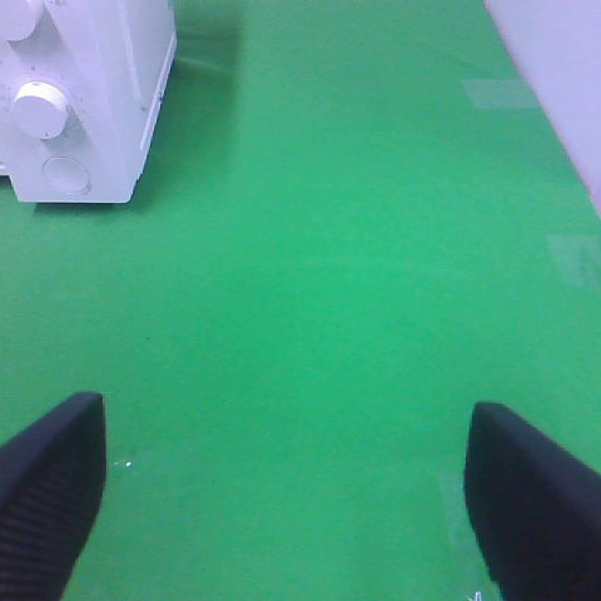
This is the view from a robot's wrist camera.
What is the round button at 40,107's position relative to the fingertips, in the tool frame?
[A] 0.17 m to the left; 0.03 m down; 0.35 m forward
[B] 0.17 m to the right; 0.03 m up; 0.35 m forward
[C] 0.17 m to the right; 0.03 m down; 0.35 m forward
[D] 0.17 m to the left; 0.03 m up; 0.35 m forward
[D]
